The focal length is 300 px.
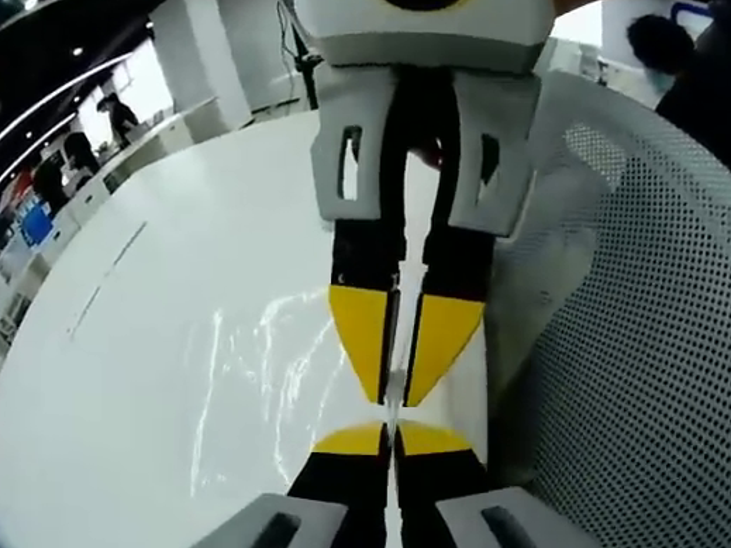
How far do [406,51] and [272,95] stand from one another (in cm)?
525.7

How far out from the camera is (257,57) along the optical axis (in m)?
3.648

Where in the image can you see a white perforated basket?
[688,366]

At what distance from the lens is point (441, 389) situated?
0.580ft

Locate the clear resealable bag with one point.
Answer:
(255, 366)

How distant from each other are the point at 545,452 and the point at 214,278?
0.340m

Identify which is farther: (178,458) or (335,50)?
(178,458)

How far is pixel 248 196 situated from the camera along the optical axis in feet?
1.385

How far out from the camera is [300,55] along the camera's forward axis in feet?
2.366

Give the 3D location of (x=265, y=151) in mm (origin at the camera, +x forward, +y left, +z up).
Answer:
(555, 208, 252)

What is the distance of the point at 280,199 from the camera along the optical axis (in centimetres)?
38.8

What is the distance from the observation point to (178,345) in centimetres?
24.6

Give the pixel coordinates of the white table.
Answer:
(135, 410)

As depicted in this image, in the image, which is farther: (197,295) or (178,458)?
(197,295)

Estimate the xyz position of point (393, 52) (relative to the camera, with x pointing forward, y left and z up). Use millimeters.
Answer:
(82, -8, 76)

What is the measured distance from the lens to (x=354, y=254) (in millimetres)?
111

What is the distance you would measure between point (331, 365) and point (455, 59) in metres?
0.195

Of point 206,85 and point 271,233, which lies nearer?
point 271,233

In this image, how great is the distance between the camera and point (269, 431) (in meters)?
0.177

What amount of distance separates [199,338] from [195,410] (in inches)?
2.87
